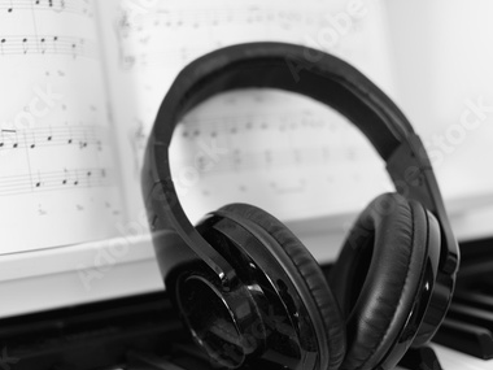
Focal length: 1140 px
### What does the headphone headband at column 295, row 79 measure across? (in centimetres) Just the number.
14.9

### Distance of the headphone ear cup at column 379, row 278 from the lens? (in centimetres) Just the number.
55.1

